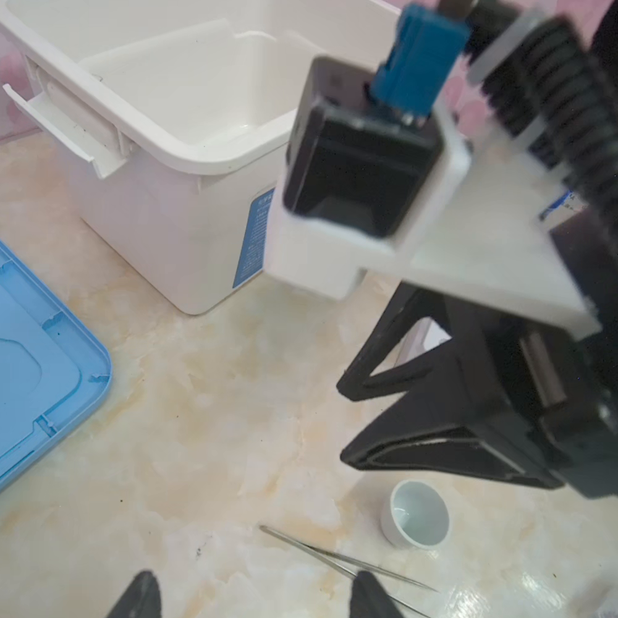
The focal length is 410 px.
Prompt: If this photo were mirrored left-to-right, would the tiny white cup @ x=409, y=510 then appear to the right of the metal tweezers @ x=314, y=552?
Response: no

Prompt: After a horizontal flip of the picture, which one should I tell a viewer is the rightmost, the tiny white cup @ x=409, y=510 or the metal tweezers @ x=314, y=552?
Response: the metal tweezers

